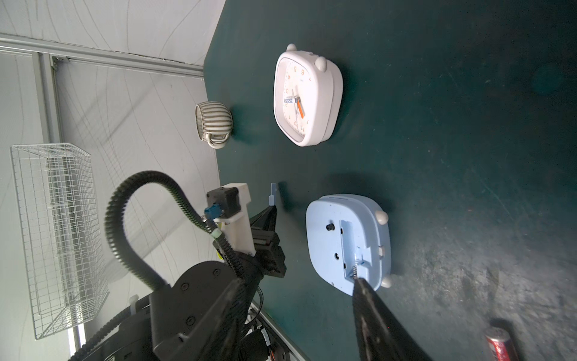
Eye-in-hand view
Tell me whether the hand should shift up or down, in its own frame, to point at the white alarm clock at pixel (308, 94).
up
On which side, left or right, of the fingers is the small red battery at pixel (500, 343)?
right
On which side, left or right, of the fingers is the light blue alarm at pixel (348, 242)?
right
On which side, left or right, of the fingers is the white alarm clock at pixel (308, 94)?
right
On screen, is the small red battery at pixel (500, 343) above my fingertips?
no
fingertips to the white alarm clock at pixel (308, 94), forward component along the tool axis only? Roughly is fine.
0.17 m
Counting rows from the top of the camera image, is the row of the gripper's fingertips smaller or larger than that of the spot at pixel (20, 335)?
smaller
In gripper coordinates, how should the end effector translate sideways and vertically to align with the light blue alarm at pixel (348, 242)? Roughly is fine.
0.05 m right and 0.06 m down
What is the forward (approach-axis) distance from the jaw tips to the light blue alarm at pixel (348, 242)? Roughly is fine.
0.09 m
